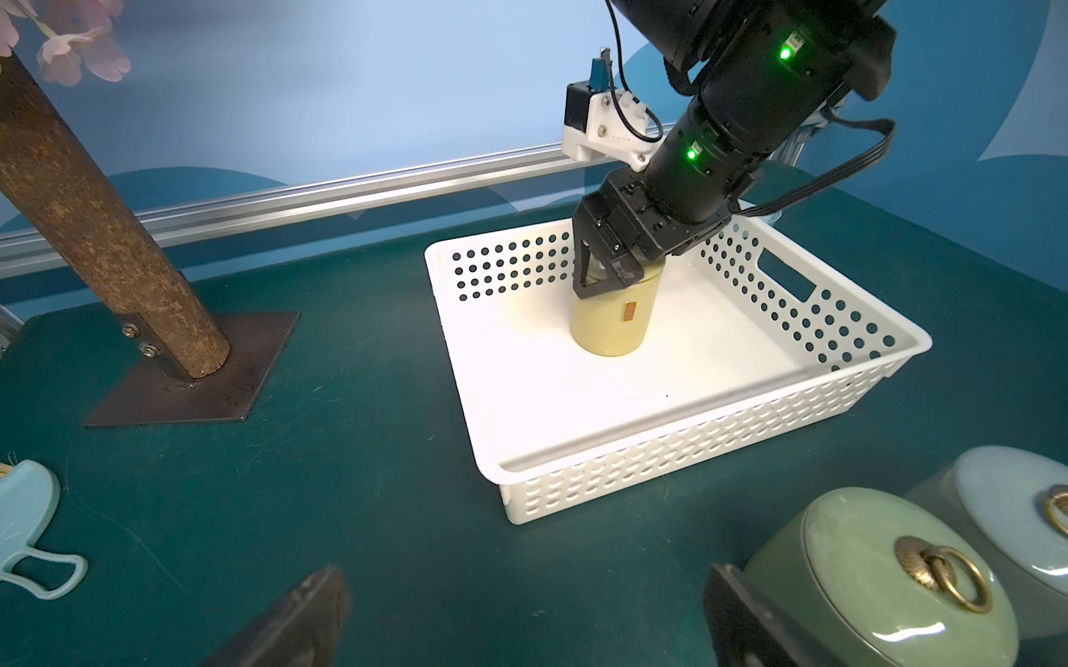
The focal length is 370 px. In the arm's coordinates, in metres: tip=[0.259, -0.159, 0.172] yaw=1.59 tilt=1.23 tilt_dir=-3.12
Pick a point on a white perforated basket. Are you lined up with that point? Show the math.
White perforated basket: at (664, 462)
Going straight down, the gripper lands: below the picture
Gap right in the picture ~ 0.098 m
Gap up in the picture ~ 0.109 m
Picture right, in the arm's axes = (cos(yaw), sin(yaw)) = (cos(1.59), sin(1.59)) = (-0.019, 1.000)
Picture up, in the arm's axes = (-sin(yaw), cos(yaw)) = (-1.000, -0.019)
Move = gap right * picture right + gap up * picture up = 0.098 * (-0.019, 1.000) + 0.109 * (-1.000, -0.019) = (-0.111, 0.096) m
Target = tip + move = (0.259, -0.159) + (-0.111, 0.096) = (0.148, -0.063) m
Length of the move = sqrt((-0.111)**2 + 0.096**2) = 0.147 m
Lined up (within 0.02 m)? 0.147 >= 0.02, so no
